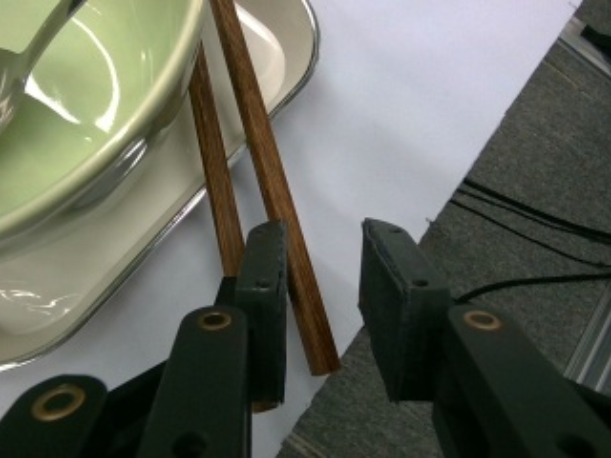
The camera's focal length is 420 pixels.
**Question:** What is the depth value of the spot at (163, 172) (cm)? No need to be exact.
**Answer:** about 13 centimeters

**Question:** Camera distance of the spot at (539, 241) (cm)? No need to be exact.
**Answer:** about 88 centimeters

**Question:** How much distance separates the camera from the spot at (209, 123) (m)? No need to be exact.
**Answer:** about 0.13 meters

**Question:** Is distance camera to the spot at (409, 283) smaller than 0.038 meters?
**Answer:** no

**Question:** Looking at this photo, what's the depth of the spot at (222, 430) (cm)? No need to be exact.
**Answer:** about 5 centimeters

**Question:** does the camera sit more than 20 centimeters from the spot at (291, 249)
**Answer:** no

